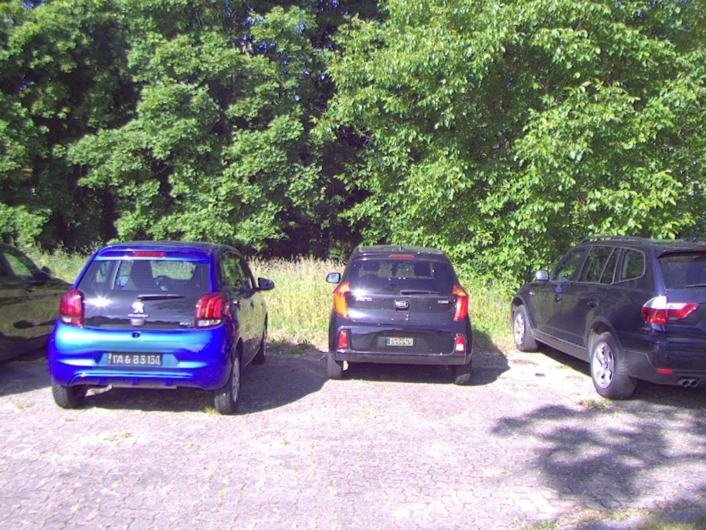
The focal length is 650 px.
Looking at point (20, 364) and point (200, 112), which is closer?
point (20, 364)

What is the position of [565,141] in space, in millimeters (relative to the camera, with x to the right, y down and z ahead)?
(4161, -2315, 12899)

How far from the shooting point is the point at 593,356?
7289mm

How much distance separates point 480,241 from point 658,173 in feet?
14.2

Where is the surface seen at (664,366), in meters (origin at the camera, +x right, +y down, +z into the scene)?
(2.94, 0.92, 6.28)

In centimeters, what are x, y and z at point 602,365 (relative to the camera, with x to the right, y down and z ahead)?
(267, 103, 710)

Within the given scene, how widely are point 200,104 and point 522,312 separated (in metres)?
11.9

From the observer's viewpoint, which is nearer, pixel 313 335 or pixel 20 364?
pixel 20 364

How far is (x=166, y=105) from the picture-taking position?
60.3ft

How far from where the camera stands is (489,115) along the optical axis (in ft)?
52.1

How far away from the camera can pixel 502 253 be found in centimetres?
1543

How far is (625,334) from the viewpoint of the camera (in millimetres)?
6632

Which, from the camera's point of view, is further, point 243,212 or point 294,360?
point 243,212

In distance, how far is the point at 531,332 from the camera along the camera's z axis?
369 inches

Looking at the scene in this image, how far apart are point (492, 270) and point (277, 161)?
20.9 ft

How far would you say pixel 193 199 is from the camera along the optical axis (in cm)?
1935

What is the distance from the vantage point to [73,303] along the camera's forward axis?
5.48 metres

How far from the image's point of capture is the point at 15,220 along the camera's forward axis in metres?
18.0

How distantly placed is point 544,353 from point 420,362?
84.6 inches

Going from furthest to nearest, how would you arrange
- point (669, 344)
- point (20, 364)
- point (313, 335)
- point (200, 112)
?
1. point (200, 112)
2. point (313, 335)
3. point (20, 364)
4. point (669, 344)

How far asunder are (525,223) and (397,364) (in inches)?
303

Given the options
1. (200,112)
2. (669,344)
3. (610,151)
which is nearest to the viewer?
(669,344)

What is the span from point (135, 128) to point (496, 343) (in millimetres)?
13353
